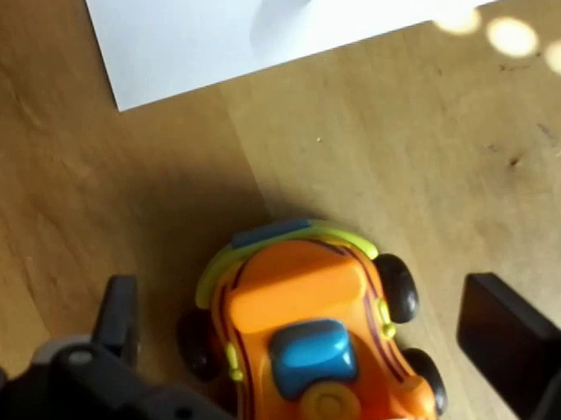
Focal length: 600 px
From the toy car seen at <301, 289> to the spot at <80, 91> it is 12.6 cm.
From the lens, the toy car seen at <301, 289> is about 20.7 cm away.
Relative to the camera, the spot at <266, 162> sits at a depth of 25.8 cm.
Between the spot at <273, 38> and the spot at <266, 162>, the distance is 5.1 cm.
The camera sees the spot at <88, 276> at a depth of 25.6 cm.
